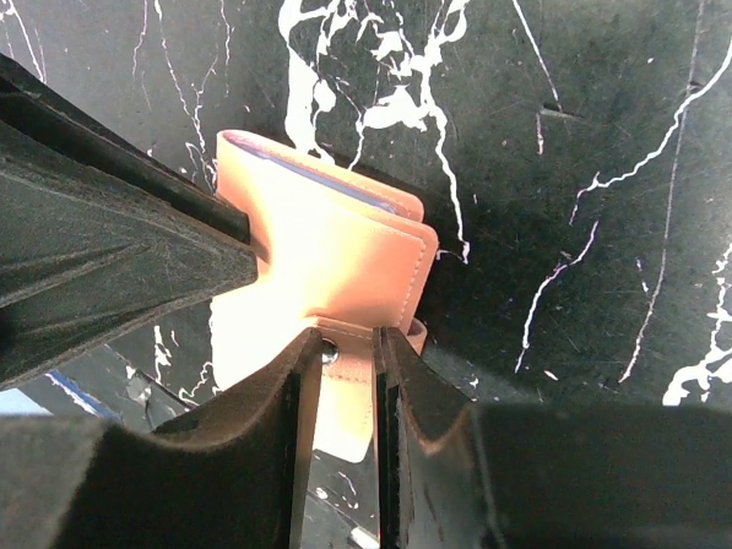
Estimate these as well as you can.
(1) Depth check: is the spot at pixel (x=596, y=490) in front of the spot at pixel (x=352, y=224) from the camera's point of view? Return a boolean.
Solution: True
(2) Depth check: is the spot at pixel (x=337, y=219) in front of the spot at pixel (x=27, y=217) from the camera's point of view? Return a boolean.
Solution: False
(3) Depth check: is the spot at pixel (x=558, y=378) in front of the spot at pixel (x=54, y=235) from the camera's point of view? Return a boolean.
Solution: False
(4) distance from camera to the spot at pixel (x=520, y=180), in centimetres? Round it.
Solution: About 12 cm.
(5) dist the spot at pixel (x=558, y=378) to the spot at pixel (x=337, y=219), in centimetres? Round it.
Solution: Somewhere around 8 cm.
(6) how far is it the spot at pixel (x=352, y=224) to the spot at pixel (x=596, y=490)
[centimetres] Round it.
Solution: I'd say 11 cm.
